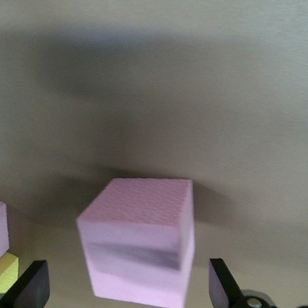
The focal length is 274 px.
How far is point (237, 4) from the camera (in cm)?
14.5
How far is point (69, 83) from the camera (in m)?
0.190
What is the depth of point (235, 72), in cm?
15.8
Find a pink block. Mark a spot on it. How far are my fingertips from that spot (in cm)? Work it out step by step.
Where the fingertips would meet: at (129, 263), depth: about 16.4 cm
Pink block: at (139, 239), depth: about 15.2 cm
Ahead = object depth - fingertip depth = 15.2 - 16.4 = -1.2 cm
Right of the fingertips: about 0.6 cm
Down from the fingertips: about -1.7 cm
Total distance = sqrt(ahead^2 + right^2 + down^2) = sqrt((-1.2)^2 + 0.6^2 + (-1.7)^2) = 2.2 cm
